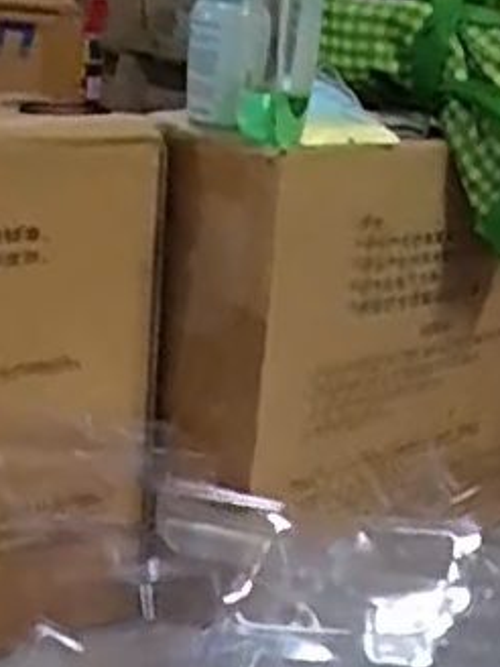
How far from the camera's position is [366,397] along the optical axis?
0.675 meters

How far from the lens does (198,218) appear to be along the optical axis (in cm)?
62.3

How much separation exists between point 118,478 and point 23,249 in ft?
0.454

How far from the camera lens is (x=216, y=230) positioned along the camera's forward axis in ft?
2.027

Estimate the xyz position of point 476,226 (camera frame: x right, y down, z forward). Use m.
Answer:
(0.125, -0.059, 0.663)

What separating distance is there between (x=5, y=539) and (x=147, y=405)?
10.1cm

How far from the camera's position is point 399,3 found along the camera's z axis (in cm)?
67.7

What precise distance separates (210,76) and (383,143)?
0.096 m

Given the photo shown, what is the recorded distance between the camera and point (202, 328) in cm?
63.1

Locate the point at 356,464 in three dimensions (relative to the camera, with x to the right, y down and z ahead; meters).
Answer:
(0.061, 0.075, 0.685)

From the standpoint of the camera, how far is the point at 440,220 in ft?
2.193

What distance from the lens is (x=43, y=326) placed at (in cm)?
59.7

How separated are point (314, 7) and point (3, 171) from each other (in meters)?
0.178

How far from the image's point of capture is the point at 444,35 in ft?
2.204

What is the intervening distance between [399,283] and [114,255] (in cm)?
15.9

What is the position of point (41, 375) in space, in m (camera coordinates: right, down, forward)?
(-0.104, 0.021, 0.604)

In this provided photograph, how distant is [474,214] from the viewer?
2.171 feet

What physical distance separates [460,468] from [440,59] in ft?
0.859
